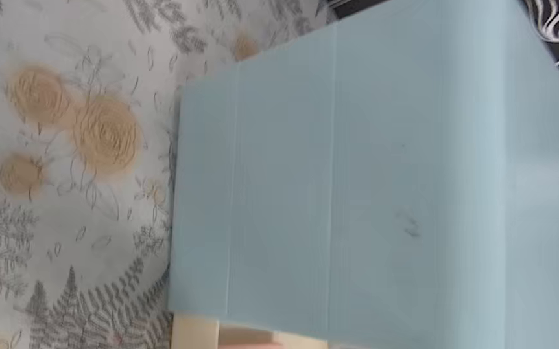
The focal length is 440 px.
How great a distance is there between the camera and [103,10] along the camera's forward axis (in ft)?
0.79

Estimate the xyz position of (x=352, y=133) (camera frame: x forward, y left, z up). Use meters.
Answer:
(0.197, -0.026, 0.014)

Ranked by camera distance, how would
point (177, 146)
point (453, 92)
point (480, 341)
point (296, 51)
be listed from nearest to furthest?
point (480, 341)
point (453, 92)
point (296, 51)
point (177, 146)

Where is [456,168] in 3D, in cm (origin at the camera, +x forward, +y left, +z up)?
(17.5, -5.7, 0.1)

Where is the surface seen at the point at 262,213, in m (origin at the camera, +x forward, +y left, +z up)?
(0.215, 0.010, -0.018)

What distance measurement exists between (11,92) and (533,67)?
22.6 cm

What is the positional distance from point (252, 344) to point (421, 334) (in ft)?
0.51

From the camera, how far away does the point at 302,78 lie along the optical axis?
0.711 ft

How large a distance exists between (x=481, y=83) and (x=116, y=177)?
16.7cm

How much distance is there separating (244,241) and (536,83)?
134mm

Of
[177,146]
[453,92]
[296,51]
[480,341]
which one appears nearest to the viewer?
[480,341]

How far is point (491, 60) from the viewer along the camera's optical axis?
0.605 feet

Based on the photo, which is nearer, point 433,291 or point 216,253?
point 433,291

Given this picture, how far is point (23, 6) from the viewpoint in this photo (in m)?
0.20

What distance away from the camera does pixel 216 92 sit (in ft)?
0.82

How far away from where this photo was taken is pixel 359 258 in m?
0.18

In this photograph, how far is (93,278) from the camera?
0.21m

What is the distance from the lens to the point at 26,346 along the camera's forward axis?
0.590ft

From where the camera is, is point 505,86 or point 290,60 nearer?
point 505,86

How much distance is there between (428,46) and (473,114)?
29 mm

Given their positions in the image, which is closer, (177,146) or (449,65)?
(449,65)

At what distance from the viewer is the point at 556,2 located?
1.492ft
